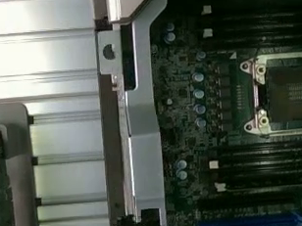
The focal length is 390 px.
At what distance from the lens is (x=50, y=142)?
0.363 meters

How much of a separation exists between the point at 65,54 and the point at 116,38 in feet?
0.525

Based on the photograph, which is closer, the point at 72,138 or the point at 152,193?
the point at 152,193

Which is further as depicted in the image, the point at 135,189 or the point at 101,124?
the point at 101,124

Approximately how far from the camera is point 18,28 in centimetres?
35.8

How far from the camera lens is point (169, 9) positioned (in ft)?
1.159

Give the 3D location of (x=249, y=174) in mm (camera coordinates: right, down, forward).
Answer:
(89, 57, 361)

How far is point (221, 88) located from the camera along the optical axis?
0.353 metres

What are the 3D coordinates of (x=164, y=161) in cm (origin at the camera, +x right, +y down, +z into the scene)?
(1.2, 4.4, 35.8)

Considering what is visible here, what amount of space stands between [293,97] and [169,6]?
14.1cm

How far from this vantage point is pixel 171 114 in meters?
0.355

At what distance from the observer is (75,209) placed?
36.6 centimetres

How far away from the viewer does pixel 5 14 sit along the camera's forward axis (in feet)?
1.170

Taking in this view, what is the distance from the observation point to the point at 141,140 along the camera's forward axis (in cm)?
20.3

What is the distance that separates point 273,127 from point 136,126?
198 millimetres

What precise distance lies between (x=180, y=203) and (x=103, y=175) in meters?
0.077

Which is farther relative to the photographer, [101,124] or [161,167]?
[101,124]
